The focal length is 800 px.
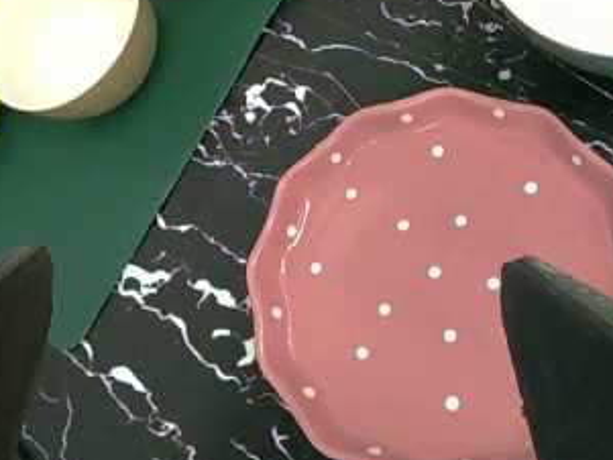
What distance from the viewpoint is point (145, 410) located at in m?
0.45

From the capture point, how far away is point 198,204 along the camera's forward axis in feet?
1.55

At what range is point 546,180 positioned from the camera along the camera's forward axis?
393mm

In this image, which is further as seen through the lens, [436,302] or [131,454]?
[131,454]

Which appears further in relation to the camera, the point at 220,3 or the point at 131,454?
the point at 220,3

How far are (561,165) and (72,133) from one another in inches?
12.16

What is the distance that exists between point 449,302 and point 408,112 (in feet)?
0.33

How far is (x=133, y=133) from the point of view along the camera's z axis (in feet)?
1.64

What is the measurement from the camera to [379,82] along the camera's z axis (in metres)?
0.45

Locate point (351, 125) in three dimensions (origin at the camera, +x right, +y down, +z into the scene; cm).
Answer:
(2.4, -5.7, 42.4)

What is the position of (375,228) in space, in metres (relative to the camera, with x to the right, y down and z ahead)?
(0.036, -0.001, 0.420)

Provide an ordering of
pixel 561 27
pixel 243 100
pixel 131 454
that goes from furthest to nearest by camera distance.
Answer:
1. pixel 243 100
2. pixel 131 454
3. pixel 561 27

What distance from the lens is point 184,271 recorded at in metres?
0.47

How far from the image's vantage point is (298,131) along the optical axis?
0.46 metres

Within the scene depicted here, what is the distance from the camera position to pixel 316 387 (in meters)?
0.41

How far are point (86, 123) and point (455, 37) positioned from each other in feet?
0.80

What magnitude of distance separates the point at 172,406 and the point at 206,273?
0.08 meters

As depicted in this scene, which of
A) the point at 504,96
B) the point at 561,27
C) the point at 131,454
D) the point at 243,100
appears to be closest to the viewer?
the point at 561,27

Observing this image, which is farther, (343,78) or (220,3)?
(220,3)

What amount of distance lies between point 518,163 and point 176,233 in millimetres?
202

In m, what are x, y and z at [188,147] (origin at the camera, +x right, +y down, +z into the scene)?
(-0.073, -0.051, 0.484)

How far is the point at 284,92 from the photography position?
0.47 meters
